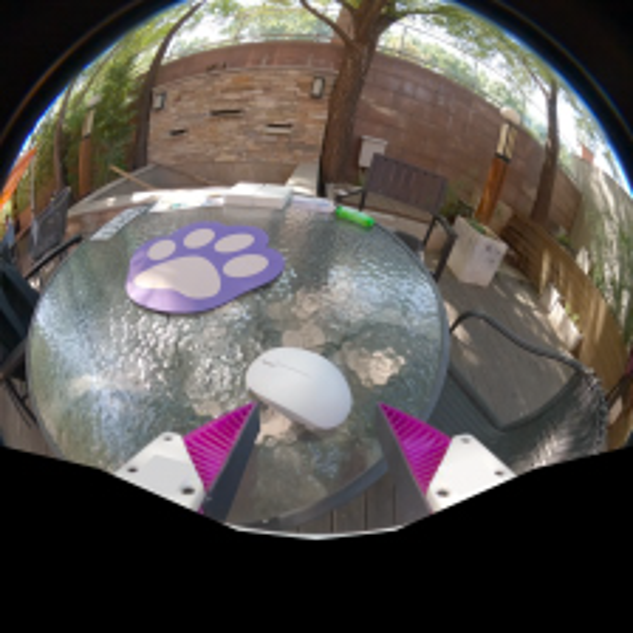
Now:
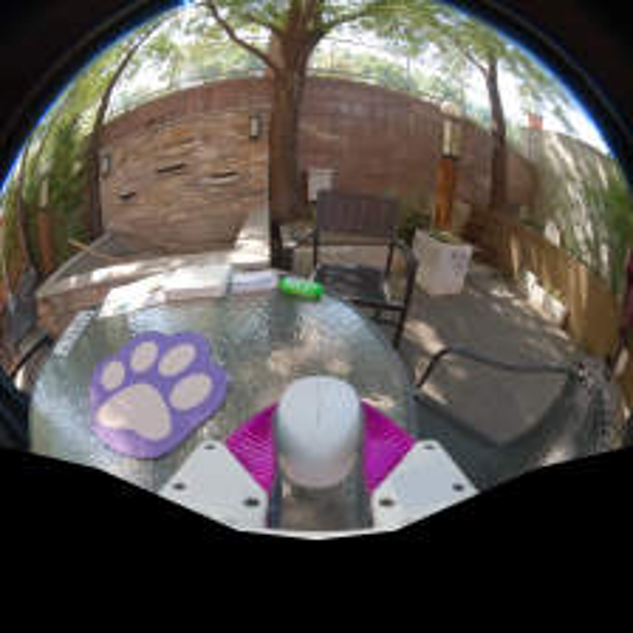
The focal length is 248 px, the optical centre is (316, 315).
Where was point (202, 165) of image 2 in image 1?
[258, 113]
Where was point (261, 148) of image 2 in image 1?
[320, 107]
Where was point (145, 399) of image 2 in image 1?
[195, 268]
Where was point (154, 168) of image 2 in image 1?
[209, 109]
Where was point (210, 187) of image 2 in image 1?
[263, 135]
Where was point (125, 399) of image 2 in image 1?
[173, 268]
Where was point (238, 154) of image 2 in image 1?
[297, 108]
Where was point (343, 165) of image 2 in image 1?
[397, 140]
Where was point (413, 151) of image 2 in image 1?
[468, 144]
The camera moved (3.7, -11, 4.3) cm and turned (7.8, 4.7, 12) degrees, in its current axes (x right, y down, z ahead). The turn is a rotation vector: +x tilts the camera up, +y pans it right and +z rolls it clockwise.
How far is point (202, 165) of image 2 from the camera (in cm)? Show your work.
In image 1: (258, 113)
Lens distortion: too large to triangulate
Depth by eye ≈ 243.7 cm
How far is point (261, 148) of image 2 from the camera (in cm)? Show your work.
In image 1: (320, 107)
Lens distortion: too large to triangulate
Depth by eye ≈ 247.7 cm
